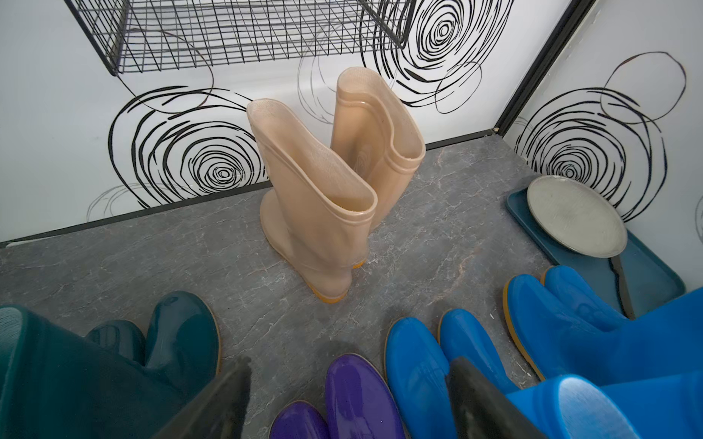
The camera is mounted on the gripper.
> How distant is the surface at (517,289) from the surface at (326,246) (centimetres)?
around 35.4 centimeters
> How distant is the surface at (638,420) from the surface at (207,242) (centimetres)?
around 54.9 centimeters
> How distant is the surface at (369,209) from the surface at (624,79) (centimetres)?
around 66.3 centimeters
> Which one's nearer, the surface at (624,79) or the surface at (326,246)?
the surface at (326,246)
> What is the distance between the camera and the surface at (369,209) (centimetres)?
around 20.0 centimeters
